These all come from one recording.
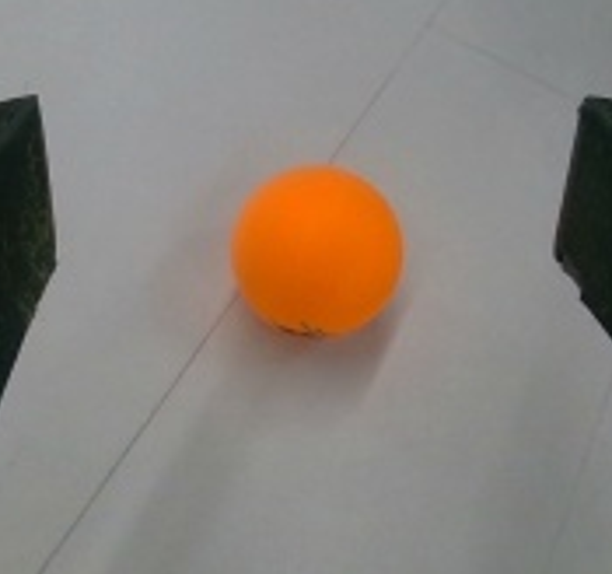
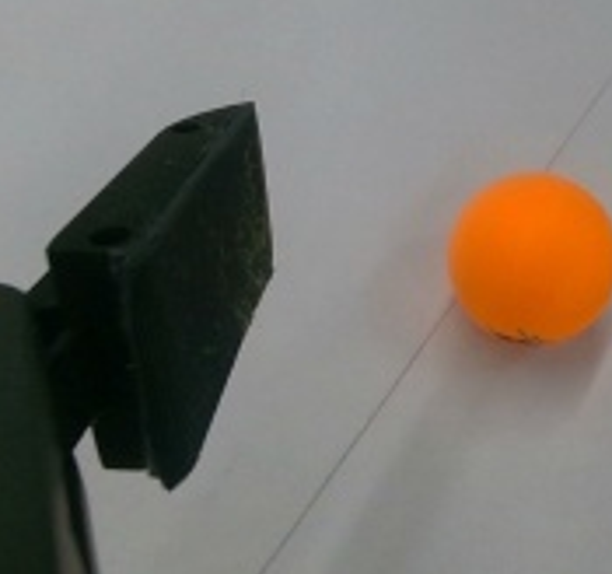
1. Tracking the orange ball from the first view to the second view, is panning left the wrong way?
yes
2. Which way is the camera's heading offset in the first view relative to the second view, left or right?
right
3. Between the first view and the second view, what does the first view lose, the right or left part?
left
